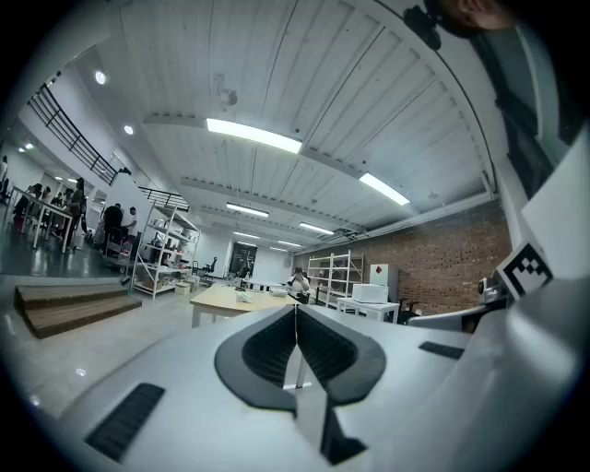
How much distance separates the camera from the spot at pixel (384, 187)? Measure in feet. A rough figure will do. 7
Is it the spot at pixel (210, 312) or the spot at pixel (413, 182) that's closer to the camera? spot at pixel (210, 312)
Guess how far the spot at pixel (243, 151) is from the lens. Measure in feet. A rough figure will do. 7
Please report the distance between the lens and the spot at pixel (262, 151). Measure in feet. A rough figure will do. 7
